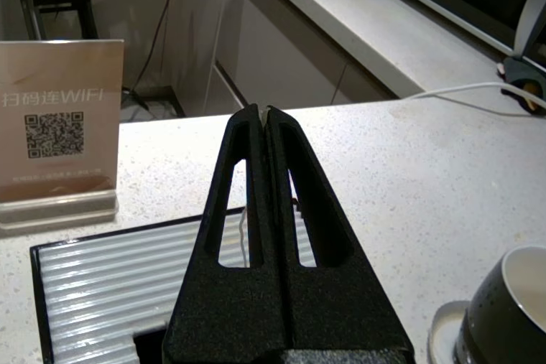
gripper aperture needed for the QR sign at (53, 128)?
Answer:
Somewhere near 4.3 cm.
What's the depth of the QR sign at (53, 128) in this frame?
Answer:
Approximately 36.5 cm.
